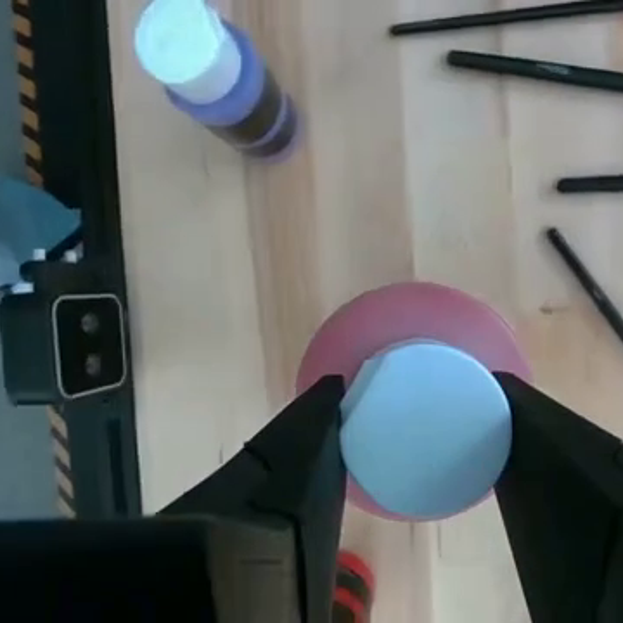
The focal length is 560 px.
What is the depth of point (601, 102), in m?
0.247
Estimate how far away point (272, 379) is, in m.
0.268
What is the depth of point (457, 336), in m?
0.113
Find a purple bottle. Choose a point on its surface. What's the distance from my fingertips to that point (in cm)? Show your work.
Where the fingertips would meet: pixel (428, 406), depth ≈ 10.9 cm
Purple bottle: pixel (198, 54), depth ≈ 16.6 cm
Ahead = object depth − fingertip depth = 16.6 − 10.9 = 5.7 cm
Right of the fingertips ≈ -6.3 cm
Down from the fingertips ≈ -9.4 cm
Straight-line distance = √(ahead² + right² + down²) = √(5.7² + (-6.3)² + (-9.4)²) = 12.7 cm
